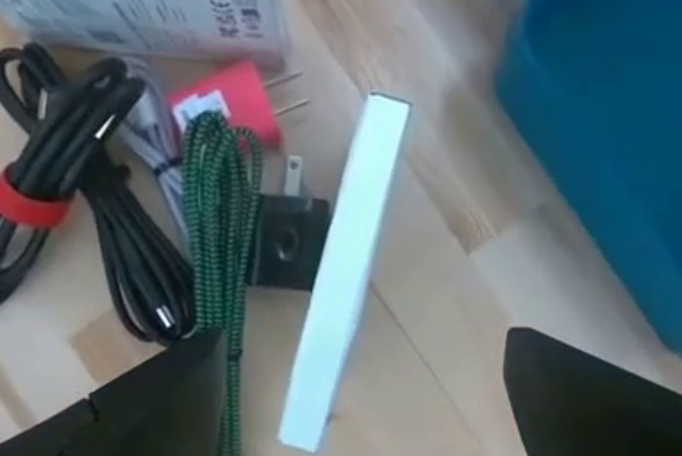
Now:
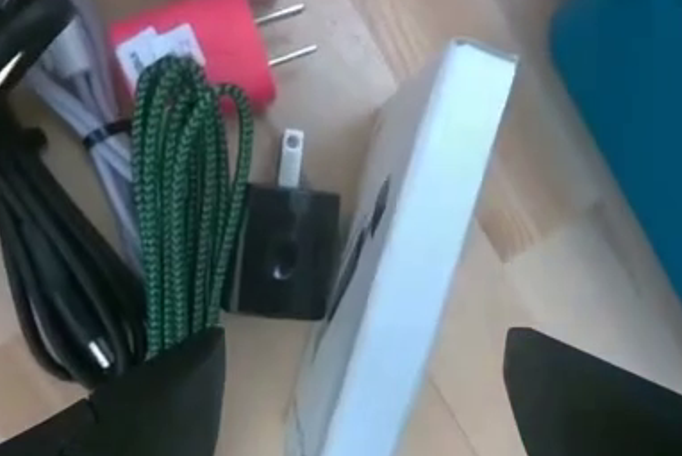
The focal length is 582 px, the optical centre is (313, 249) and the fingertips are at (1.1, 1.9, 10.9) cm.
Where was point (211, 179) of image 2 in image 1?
[236, 192]
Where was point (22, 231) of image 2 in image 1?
[114, 232]
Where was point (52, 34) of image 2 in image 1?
[131, 103]
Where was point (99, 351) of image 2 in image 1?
[163, 316]
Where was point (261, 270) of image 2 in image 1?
[272, 254]
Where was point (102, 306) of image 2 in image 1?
[166, 283]
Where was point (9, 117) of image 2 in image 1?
[106, 157]
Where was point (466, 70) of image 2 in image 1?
[375, 112]
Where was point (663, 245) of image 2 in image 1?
[597, 236]
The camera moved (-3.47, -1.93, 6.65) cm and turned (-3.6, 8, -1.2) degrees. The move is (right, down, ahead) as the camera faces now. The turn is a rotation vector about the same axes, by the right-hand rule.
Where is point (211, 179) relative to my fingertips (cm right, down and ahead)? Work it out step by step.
Same point in image 1: (236, 192)
Lens distortion: small
Corrected for the turn = (236, 192) rotated by (3.6, -8, 1.2) degrees = (152, 150)
Parallax in x = 152 − 211 = -59 px
Pixels from centre = 152 − 313 = -161 px
Depth = (focal length × move right − pixels from centre × move ahead) ÷ parallax = (582 × (-3.47) − (-161) × 6.65) ÷ (-59) = (-2019.54 − (-1070.65)) ÷ (-59) = -948.89 ÷ (-59) = 16.1 cm
Right of the camera = (x − centre x) × depth ÷ focal length = (211 − 313) × 16.1 ÷ 582 = -2.8 cm
Down from the camera = (y − centre y) × depth ÷ focal length = (179 − 249) × 16.1 ÷ 582 = -1.9 cm
Offset = (right, down, depth) − fingertips = (-2.8, -1.9, 16.1) − (1.1, 1.9, 10.9) = (-3.9, -3.8, 5.2) cm
If I closed now, would that point be between the fingertips? no
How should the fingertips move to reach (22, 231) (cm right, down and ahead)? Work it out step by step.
Same point in image 1: (114, 232)
Lens distortion: small
Corrected for the turn = (114, 232) rotated by (3.6, -8, 1.2) degrees = (18, 188)
Parallax in y = 188 − 231 = -43 px
Pixels from centre = 188 − 249 = -61 px
Depth = (focal length × move down − pixels from centre × move ahead) ÷ parallax = (582 × (-1.93) − (-61) × 6.65) ÷ (-43) = (-1123.26 − (-405.65)) ÷ (-43) = -717.61 ÷ (-43) = 16.7 cm
Right of the camera = (x − centre x) × depth ÷ focal length = (22 − 313) × 16.7 ÷ 582 = -8.3 cm
Down from the camera = (y − centre y) × depth ÷ focal length = (231 − 249) × 16.7 ÷ 582 = -0.5 cm
Offset = (right, down, depth) − fingertips = (-8.3, -0.5, 16.7) − (1.1, 1.9, 10.9) = (-9.4, -2.4, 5.8) cm
If I closed now, would that point be between the fingertips? no
